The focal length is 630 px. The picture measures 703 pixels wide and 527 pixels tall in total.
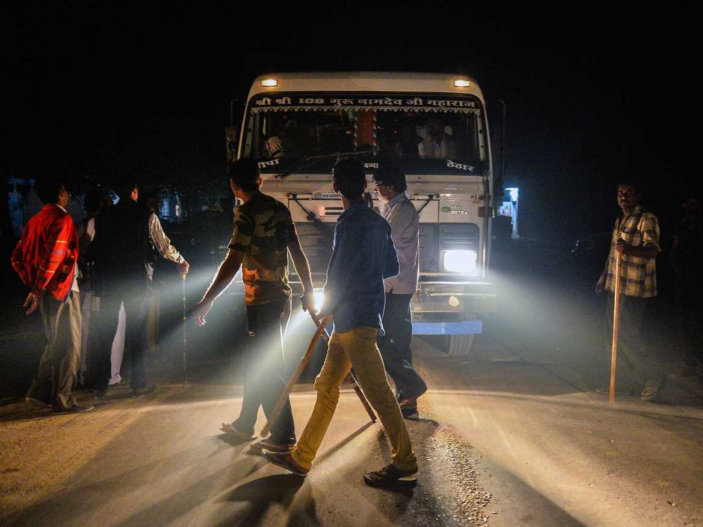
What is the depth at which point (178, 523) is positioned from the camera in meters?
3.29

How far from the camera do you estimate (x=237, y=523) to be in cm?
328

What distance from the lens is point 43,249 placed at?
4.99 meters

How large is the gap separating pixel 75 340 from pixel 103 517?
2.20m

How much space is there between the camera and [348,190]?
3926 millimetres

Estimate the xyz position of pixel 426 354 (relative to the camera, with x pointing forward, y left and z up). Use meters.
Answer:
(7.49, -0.89, -1.09)

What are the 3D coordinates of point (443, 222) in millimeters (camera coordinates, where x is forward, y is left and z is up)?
(6817, -993, 447)

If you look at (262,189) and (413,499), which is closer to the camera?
(413,499)

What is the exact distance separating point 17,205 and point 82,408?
27.5m

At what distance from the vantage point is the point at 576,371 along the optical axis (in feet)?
22.1

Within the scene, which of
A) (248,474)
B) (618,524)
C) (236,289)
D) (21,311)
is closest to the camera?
(618,524)

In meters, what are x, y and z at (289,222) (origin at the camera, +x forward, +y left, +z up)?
(4.36, 0.43, 0.29)

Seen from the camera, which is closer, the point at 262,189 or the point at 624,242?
the point at 624,242

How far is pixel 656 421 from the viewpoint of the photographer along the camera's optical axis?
503 centimetres

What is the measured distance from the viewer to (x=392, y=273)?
4.05m

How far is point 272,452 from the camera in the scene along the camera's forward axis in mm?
4165

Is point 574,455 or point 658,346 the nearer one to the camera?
point 574,455

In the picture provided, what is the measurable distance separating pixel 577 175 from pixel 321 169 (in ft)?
109

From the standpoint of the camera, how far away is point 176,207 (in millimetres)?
60608

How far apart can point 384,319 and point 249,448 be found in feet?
4.89

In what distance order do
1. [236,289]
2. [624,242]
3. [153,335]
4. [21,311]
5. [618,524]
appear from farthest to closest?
[21,311], [153,335], [236,289], [624,242], [618,524]

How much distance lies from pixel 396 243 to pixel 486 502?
7.09ft

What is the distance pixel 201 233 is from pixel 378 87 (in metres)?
14.3
